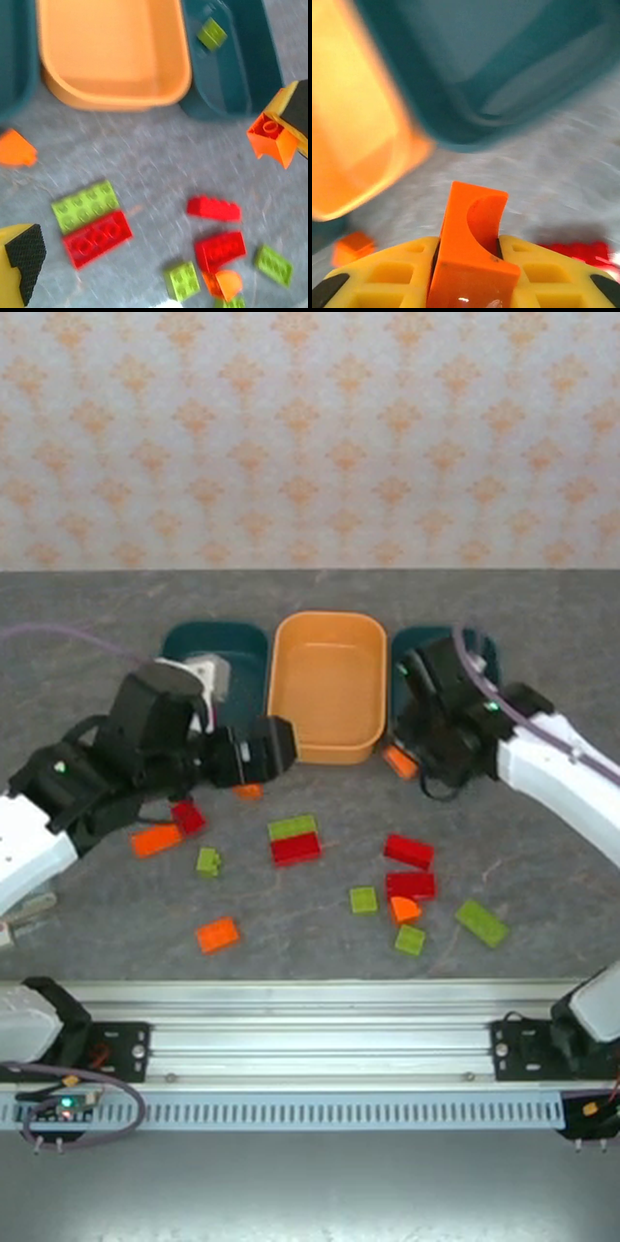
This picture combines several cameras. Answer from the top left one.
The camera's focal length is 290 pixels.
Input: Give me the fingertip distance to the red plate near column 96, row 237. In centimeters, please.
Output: ~22.7cm
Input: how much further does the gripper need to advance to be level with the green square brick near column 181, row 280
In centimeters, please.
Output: ~15.1cm
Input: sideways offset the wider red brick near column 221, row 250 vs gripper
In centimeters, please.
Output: Right: 5.5cm
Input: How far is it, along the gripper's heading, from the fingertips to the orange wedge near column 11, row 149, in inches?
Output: ~6.2in
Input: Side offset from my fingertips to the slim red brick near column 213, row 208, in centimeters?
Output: Right: 4.4cm
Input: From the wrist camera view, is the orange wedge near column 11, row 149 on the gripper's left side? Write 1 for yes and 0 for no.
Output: 1
